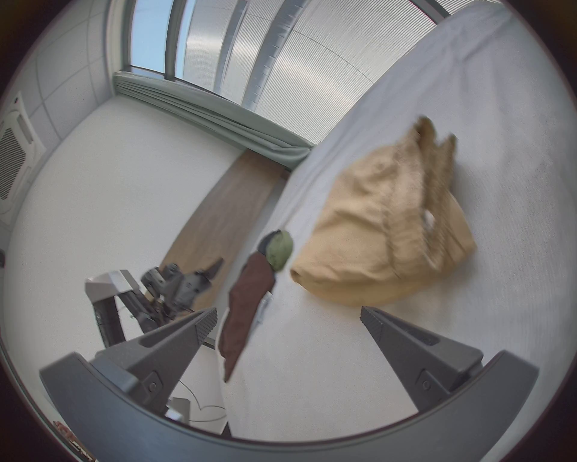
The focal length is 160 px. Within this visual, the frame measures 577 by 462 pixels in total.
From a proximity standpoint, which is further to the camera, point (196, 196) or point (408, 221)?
point (196, 196)

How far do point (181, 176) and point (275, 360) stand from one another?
50.53 inches

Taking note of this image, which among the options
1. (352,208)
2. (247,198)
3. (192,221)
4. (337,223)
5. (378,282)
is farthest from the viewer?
(247,198)

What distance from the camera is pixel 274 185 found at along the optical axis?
1.262 meters

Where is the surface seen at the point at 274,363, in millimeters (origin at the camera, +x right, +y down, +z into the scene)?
(-23, 234, 225)

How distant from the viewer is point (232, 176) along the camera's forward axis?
3.746 feet

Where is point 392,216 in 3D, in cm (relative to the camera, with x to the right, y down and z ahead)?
(8.8, -1.2, 11.5)

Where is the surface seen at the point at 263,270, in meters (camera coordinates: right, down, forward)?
(-0.075, 0.123, 0.480)

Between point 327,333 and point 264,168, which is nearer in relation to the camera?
point 327,333

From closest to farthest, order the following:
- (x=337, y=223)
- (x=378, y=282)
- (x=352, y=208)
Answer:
(x=378, y=282), (x=352, y=208), (x=337, y=223)

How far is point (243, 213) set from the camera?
108.1cm

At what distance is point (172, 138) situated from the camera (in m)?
1.060

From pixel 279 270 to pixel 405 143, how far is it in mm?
413

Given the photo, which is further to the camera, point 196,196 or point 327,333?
point 196,196

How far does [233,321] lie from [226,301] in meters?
0.492

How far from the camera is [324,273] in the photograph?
0.602 ft

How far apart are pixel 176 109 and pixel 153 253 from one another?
1.269m

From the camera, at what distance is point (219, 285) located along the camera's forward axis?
2.853 feet

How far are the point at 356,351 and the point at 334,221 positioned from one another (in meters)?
0.160

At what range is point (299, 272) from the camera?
0.769 feet

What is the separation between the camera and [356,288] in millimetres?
152

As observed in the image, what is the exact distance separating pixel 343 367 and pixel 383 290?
9.4 centimetres

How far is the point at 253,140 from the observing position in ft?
3.760
